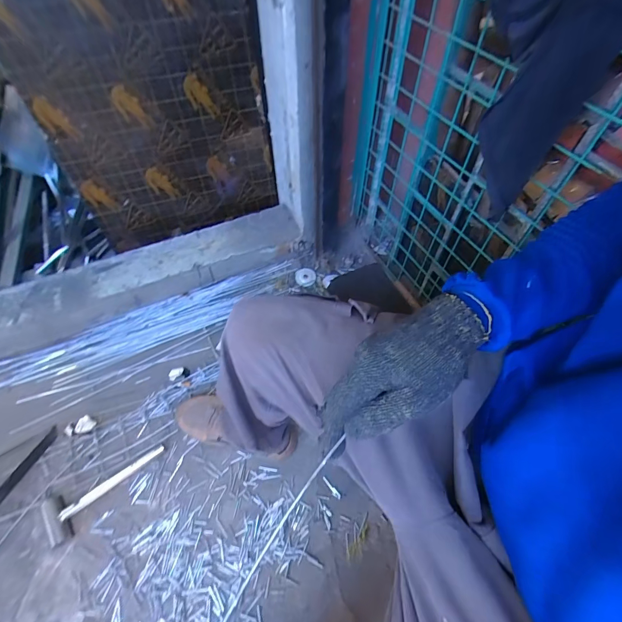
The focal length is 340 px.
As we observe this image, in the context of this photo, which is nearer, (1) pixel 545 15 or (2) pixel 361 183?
(1) pixel 545 15

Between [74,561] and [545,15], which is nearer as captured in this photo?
[545,15]

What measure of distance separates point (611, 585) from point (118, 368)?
3.245ft

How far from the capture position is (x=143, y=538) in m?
0.713

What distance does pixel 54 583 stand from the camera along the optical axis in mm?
681

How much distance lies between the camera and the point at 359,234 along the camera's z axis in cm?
106.7

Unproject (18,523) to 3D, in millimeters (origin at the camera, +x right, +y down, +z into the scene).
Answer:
(-623, 452, 727)

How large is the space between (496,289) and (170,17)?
904 mm

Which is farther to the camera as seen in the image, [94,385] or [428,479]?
[94,385]

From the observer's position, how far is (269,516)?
73.3 centimetres

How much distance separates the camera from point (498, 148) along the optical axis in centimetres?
45.9

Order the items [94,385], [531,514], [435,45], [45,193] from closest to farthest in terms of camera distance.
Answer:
[531,514] < [435,45] < [94,385] < [45,193]

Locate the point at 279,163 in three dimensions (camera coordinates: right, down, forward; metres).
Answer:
(-0.092, -0.437, 1.009)

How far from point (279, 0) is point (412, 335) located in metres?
0.681

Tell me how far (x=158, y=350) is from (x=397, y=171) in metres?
0.765

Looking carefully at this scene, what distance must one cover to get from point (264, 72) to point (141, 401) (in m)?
0.871

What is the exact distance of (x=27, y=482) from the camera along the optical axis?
0.766m

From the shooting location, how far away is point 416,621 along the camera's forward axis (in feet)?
0.986

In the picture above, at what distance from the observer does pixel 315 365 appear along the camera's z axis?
0.389 m

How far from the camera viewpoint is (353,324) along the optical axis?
412 millimetres

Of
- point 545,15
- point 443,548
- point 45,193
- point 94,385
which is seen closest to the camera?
point 443,548

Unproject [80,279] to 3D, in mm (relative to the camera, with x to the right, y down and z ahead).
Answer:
(-631, -86, 936)

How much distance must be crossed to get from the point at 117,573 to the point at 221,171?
1013 mm
